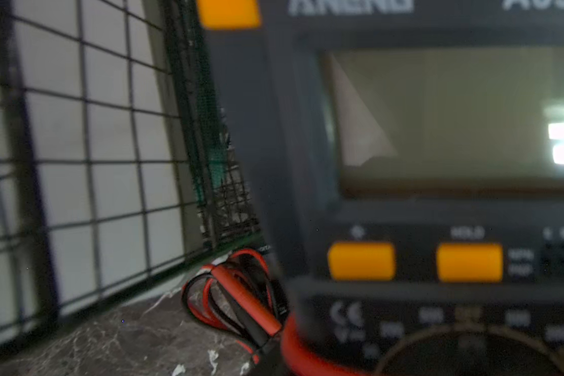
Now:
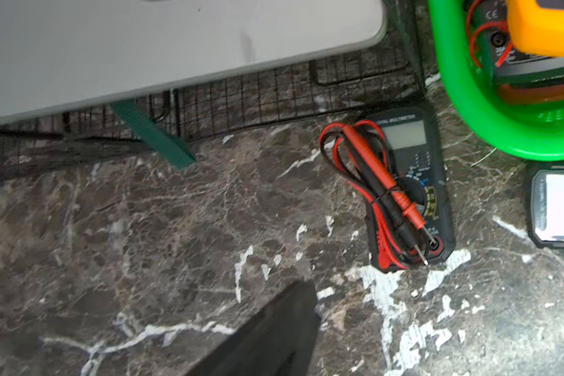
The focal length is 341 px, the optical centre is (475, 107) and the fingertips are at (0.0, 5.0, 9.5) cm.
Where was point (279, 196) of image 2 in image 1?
[147, 335]
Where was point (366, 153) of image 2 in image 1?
[241, 298]
